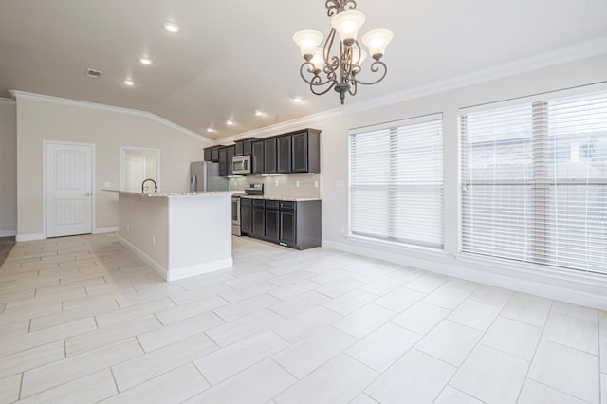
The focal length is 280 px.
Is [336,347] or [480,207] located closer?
[336,347]

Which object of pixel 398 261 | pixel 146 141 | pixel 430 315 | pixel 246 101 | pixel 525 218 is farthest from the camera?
pixel 146 141

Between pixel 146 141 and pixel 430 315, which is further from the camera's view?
pixel 146 141

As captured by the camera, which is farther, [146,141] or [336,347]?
[146,141]

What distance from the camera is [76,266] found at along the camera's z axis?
399cm

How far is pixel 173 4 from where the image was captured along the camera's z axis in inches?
115

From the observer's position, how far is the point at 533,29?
261 centimetres

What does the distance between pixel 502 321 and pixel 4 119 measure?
30.7 feet

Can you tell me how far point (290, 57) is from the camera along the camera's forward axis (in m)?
3.72

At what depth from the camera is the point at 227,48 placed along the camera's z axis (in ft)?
12.2

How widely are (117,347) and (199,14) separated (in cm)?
323

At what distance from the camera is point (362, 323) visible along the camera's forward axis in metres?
2.39

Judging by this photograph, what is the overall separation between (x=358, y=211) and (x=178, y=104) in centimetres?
442

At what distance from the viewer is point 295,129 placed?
590 centimetres

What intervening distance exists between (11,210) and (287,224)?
627 cm

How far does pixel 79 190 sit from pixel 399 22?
710cm

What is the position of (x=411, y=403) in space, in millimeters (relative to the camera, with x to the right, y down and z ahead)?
(576, 1078, 1521)

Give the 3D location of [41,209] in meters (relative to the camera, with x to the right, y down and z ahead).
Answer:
(-5.49, 0.15, 5.95)

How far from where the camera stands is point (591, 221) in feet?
9.08

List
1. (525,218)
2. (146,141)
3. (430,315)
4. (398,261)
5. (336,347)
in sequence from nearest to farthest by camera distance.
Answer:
(336,347)
(430,315)
(525,218)
(398,261)
(146,141)

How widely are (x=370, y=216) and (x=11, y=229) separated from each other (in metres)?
7.76

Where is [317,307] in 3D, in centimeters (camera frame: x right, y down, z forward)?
(13, 100, 270)

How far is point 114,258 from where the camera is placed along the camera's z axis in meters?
4.45
